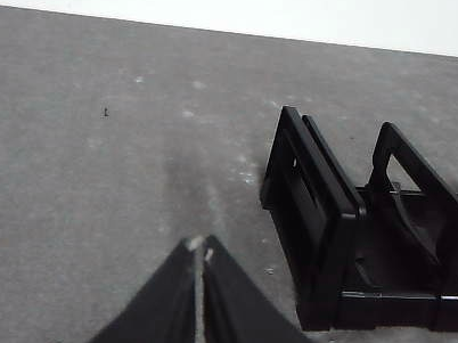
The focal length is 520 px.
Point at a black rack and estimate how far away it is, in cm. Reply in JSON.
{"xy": [379, 253], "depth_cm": 34.0}
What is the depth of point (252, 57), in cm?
65.4
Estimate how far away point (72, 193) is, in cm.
35.5
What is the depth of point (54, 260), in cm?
29.8
